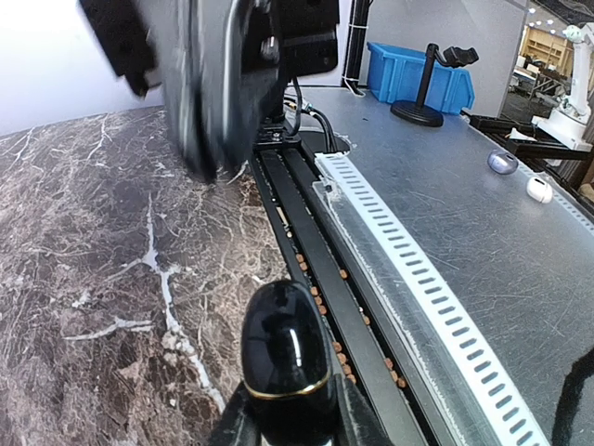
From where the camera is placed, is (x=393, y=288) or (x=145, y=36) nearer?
(x=145, y=36)

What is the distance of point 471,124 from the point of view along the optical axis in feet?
1.968

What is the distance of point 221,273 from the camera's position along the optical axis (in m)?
0.246

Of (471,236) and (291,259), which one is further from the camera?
(471,236)

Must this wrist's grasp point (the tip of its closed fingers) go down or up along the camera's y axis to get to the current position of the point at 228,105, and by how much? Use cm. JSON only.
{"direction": "up", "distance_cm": 7.9}

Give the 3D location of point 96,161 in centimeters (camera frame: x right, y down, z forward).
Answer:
(-26.2, -8.6, 37.3)

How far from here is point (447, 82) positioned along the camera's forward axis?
586 mm

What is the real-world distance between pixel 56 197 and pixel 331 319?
1.097ft

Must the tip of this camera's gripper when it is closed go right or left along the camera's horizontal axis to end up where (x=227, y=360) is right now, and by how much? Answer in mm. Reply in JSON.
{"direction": "left", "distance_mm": 42}

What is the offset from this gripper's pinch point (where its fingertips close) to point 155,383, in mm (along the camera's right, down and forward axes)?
(-86, 45, 78)

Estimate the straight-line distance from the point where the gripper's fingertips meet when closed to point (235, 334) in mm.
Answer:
121

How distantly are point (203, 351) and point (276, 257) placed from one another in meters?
0.102

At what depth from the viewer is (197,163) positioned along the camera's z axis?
0.064m

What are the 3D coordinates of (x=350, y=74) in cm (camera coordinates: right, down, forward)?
(14.1, -34.7, 67.7)

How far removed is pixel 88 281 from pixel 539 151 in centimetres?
78.9

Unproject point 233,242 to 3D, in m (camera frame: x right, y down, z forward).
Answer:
(-0.049, 0.016, 0.275)

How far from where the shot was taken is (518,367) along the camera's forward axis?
0.182 m

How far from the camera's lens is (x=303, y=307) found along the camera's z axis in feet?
0.261

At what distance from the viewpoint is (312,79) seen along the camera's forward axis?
673 mm

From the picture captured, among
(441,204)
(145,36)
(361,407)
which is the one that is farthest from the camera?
(441,204)

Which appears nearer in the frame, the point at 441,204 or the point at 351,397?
the point at 351,397

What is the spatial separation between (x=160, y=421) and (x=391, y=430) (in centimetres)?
13.7

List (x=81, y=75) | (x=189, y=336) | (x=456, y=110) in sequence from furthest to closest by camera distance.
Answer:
1. (x=456, y=110)
2. (x=81, y=75)
3. (x=189, y=336)

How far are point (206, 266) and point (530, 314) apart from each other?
0.946 ft

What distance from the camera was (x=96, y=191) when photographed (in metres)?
0.320

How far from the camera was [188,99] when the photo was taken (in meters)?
0.063

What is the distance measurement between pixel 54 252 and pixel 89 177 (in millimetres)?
132
